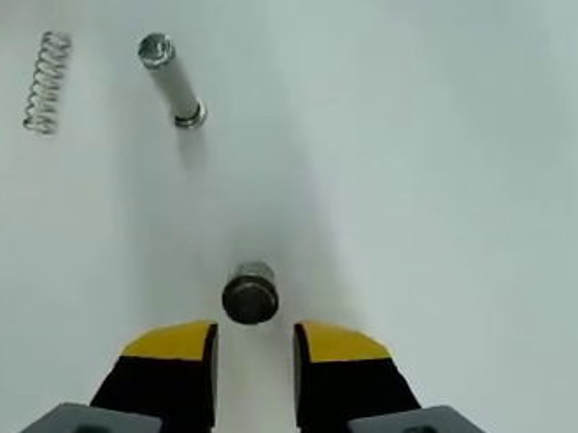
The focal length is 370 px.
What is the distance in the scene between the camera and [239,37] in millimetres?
159

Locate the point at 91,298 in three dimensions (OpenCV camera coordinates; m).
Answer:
(-0.084, 0.039, 0.143)

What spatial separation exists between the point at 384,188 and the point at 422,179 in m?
0.020

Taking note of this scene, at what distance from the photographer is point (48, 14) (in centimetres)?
15.3

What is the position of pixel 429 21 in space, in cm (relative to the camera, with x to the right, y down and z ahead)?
(7.9, -10.0, 16.9)

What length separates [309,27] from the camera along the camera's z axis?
0.163 m

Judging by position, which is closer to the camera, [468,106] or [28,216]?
[28,216]

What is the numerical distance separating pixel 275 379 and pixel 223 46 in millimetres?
151

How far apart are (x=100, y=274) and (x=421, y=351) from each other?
0.475 feet

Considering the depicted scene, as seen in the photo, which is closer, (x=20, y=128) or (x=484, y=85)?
(x=20, y=128)

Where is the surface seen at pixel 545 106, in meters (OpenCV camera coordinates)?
(0.152, -0.056, 0.172)

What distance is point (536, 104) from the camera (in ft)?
0.561

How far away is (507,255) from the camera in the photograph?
161 millimetres

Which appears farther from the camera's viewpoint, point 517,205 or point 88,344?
point 517,205

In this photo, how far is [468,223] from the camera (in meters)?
0.160

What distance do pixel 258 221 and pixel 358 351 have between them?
7.7cm

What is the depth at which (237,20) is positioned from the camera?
16.0 centimetres

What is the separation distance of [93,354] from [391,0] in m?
0.228

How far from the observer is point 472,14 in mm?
173

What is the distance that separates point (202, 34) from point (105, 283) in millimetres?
124

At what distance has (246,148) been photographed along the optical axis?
155mm
